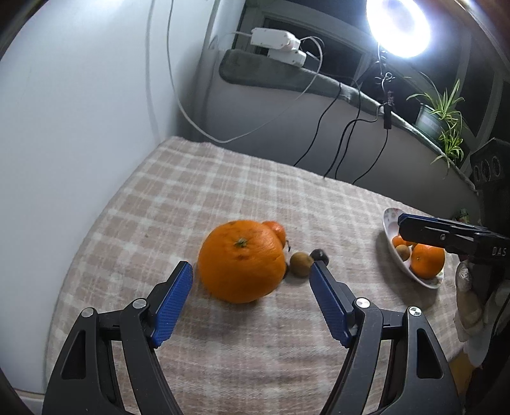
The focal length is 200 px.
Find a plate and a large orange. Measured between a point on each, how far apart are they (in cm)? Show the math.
Plate: pixel (389, 223), depth ≈ 29.4 cm
Large orange: pixel (241, 260), depth ≈ 14.0 cm
Gap in the image plane ≈ 26.1 cm
Depth gap = 29.4 − 14.0 = 15.4 cm
Distance = √(gap in the image plane² + depth gap²) = √(26.1² + 15.4²) = 30.3 cm
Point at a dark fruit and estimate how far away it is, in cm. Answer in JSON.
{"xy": [319, 255], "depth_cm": 21.0}
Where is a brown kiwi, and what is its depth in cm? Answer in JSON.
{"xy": [300, 263], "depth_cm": 19.6}
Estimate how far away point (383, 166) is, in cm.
49.5
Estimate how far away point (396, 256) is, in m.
0.222
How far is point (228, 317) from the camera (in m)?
0.154
